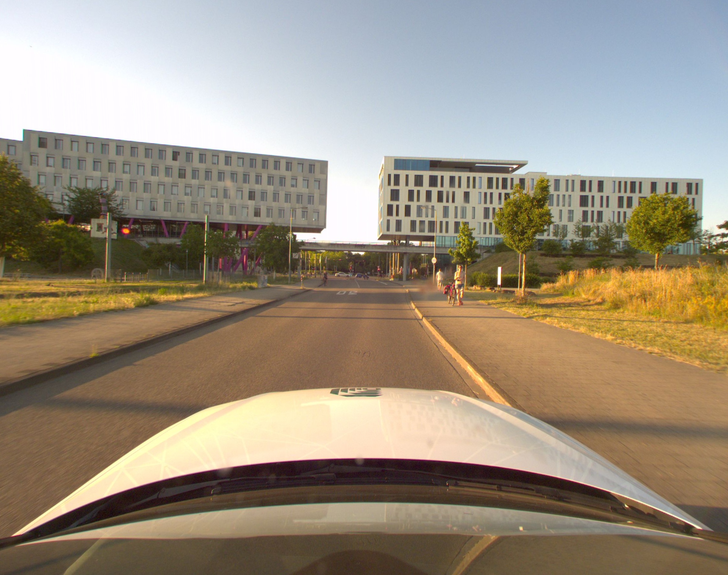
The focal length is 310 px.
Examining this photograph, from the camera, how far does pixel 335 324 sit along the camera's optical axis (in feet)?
30.7

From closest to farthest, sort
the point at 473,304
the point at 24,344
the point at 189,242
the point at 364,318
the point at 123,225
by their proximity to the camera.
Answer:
the point at 24,344, the point at 364,318, the point at 473,304, the point at 189,242, the point at 123,225

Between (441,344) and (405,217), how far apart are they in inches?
2619

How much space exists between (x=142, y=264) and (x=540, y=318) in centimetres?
5623

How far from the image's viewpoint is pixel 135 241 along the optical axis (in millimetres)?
56332

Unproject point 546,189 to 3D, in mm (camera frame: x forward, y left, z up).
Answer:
(13288, -7729, 4140)

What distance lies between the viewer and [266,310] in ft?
42.9

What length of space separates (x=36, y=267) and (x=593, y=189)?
102603 mm

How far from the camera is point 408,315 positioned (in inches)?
455

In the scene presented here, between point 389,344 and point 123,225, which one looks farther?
point 123,225

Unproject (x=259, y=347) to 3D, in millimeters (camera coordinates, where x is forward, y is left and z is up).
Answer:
(6547, 2226, -1248)

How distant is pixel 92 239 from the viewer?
4752cm

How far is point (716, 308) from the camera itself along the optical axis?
31.1 ft

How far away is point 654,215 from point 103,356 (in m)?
23.6

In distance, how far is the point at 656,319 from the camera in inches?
406

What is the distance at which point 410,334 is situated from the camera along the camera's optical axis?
8.08m

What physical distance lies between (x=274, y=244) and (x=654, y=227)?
34.9 meters

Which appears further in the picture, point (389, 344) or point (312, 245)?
point (312, 245)

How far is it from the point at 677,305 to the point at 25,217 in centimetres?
4088

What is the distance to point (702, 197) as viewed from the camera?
73514 millimetres

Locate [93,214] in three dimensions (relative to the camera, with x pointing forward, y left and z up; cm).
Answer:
(5126, 4716, 1251)

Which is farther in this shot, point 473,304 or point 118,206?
point 118,206

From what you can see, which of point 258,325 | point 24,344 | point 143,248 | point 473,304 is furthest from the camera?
point 143,248
